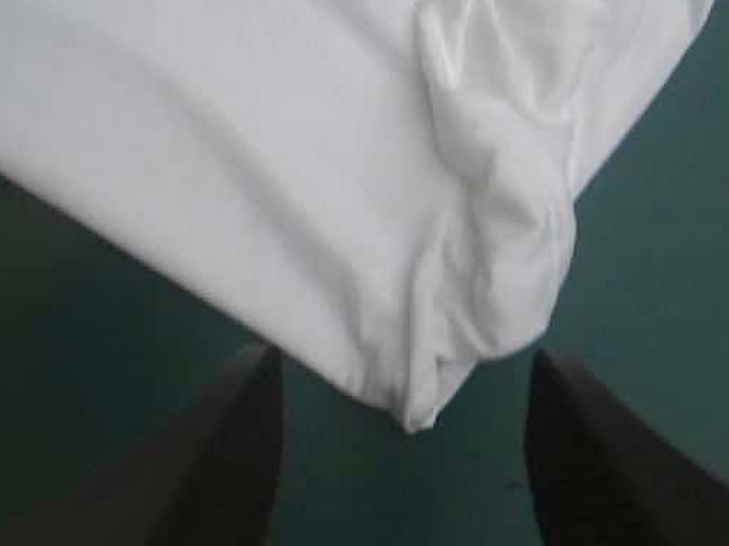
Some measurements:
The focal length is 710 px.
Query: What distance is point (249,126) from the camera at? Reply in plain English.
Result: It's roughly 30.2 centimeters from the lens.
Query: What distance is point (368,236) from the camera at? Reply in plain English.
Result: It's about 28.9 centimeters away.
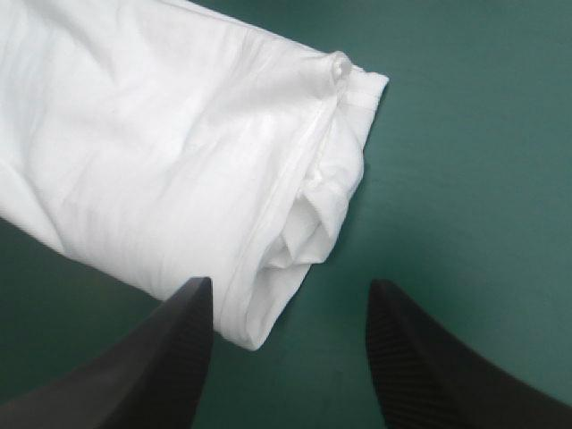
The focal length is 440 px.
Query: What distance is point (239,226) from the camera at? Reply in plain English.
Result: It's roughly 22.6 centimeters from the lens.
Query: What distance is point (508,230) from the camera at? Reply in plain English.
Result: It's about 21.2 centimeters away.
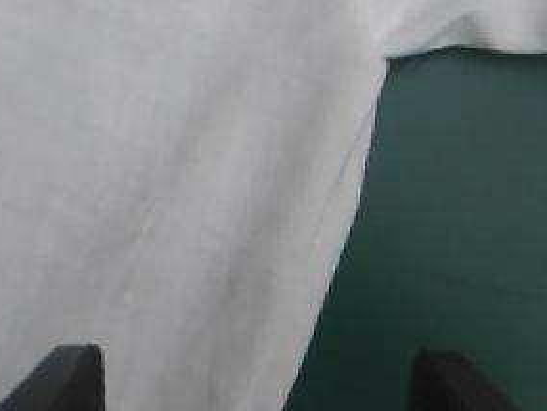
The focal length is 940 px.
Query: What distance is point (48,272) from the camera at? Reply in plain English.
Result: It's roughly 19.7 centimeters from the lens.
Query: What distance is point (155,104) from the camera at? Reply in plain English.
Result: It's about 20.1 centimeters away.
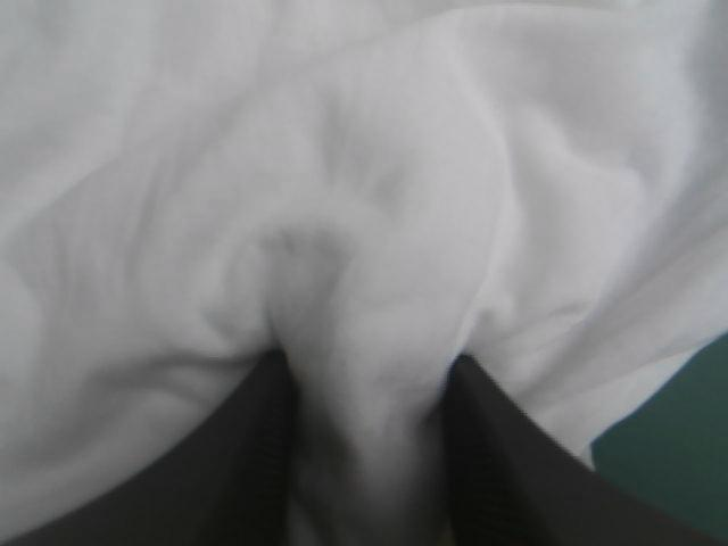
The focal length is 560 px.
Query: What distance is point (712,190) from the camera at? Reply in plain English.
Result: It's roughly 12.2 centimeters from the lens.
Query: What distance is point (614,91) from the camera at? Reply in plain English.
Result: It's about 11.7 centimeters away.
